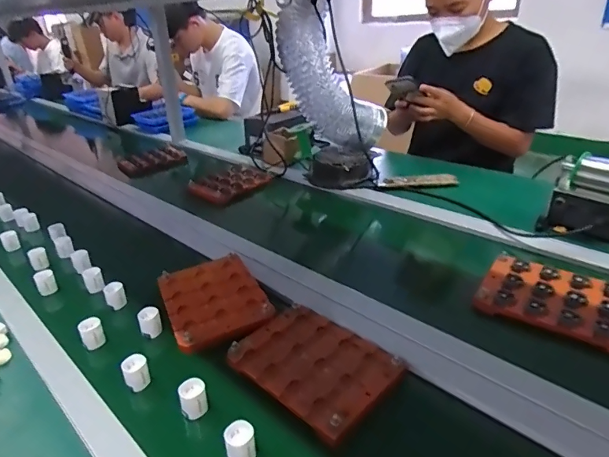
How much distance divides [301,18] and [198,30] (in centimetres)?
89.7

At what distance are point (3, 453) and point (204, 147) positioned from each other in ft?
4.067

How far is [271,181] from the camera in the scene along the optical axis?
3.857 feet

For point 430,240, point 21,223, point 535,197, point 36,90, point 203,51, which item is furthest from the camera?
point 36,90

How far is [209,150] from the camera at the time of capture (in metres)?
1.564

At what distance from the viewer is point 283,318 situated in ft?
2.126

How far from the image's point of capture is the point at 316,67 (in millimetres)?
989

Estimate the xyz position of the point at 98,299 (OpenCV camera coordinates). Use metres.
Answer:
(-0.362, 0.126, 0.732)

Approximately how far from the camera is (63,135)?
2.321 meters

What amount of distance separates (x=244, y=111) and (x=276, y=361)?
4.846 feet

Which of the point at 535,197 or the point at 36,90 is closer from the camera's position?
the point at 535,197

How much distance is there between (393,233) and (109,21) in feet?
5.421

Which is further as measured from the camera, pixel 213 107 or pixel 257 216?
pixel 213 107

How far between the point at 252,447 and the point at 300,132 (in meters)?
0.798

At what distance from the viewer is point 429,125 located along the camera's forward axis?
4.502 ft

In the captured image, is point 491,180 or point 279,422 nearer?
point 279,422

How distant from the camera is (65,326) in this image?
70.4cm

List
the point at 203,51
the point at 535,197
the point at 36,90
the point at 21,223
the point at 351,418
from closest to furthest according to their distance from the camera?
1. the point at 351,418
2. the point at 21,223
3. the point at 535,197
4. the point at 203,51
5. the point at 36,90

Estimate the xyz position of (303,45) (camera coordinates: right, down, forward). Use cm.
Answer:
(-0.5, -41.8, 99.5)

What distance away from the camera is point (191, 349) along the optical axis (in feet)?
1.951

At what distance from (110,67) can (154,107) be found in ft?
2.744

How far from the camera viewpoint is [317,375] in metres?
0.555

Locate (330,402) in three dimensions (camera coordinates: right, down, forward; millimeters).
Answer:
(28, 201, 514)
